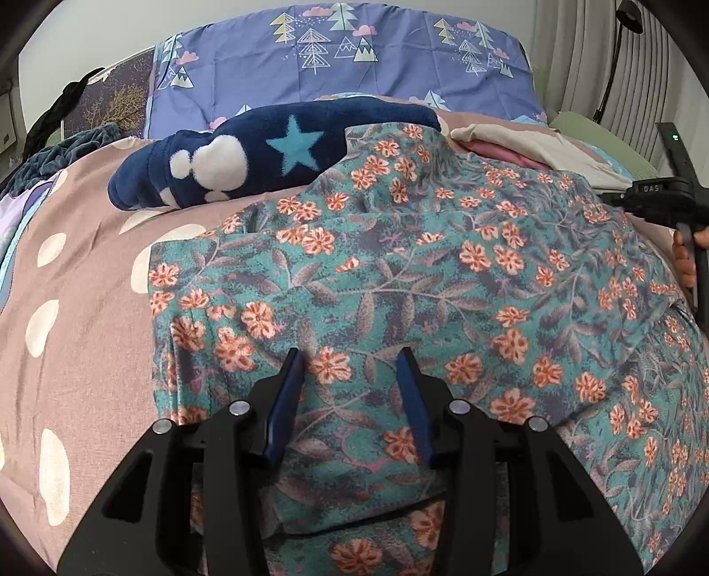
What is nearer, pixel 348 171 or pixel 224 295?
pixel 224 295

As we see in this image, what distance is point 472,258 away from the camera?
152 mm

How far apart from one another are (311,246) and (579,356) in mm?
160

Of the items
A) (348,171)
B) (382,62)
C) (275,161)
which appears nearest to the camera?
(348,171)

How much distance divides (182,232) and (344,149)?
156 millimetres

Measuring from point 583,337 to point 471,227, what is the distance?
104 mm

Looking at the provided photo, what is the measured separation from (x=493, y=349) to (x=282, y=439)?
0.323 ft

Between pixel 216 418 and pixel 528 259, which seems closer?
pixel 216 418

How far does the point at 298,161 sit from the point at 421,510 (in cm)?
26.0

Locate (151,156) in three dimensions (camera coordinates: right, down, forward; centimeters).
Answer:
(-20.9, -13.7, 20.2)

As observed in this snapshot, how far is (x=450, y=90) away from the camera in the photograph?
28.05 inches

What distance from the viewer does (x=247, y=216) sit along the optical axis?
16.2 centimetres

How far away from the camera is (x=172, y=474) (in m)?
0.05

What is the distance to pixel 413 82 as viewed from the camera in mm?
691

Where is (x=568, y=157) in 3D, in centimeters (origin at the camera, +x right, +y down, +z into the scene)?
(32.4, -19.6, 27.4)

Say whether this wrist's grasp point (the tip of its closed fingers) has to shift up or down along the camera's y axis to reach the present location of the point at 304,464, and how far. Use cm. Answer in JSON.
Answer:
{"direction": "down", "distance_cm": 2.6}

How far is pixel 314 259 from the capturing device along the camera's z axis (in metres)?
0.14

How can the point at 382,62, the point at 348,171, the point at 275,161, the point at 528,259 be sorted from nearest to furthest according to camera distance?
the point at 528,259, the point at 348,171, the point at 275,161, the point at 382,62

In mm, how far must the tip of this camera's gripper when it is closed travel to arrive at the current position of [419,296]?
45

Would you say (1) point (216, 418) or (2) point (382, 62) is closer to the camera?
(1) point (216, 418)

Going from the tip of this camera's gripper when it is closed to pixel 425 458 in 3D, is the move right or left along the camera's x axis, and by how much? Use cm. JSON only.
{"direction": "right", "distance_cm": 2.1}

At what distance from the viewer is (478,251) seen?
15.6 cm

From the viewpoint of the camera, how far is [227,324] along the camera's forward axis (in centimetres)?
11.3

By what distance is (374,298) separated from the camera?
12.9 centimetres

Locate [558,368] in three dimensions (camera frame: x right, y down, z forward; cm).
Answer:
(10.1, 4.0, 10.1)

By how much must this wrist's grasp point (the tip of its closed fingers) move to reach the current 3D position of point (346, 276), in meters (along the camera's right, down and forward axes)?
(-0.002, -0.041, 0.005)

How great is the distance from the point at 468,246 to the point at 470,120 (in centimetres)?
51.9
